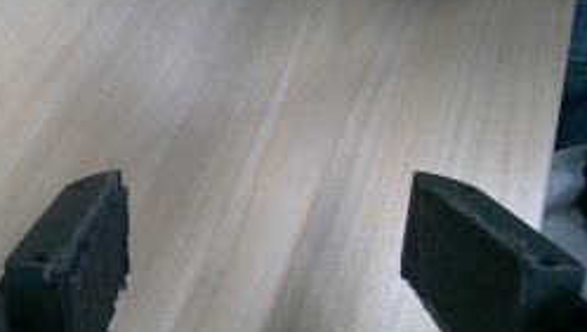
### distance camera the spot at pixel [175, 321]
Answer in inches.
about 5.1 inches

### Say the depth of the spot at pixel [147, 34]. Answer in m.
about 0.167 metres

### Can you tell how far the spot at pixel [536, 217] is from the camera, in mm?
about 157 millimetres

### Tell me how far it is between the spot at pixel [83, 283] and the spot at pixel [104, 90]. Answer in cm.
about 10.2 centimetres

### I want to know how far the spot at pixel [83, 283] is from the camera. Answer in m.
about 0.068 metres

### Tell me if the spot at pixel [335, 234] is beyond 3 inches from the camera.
yes

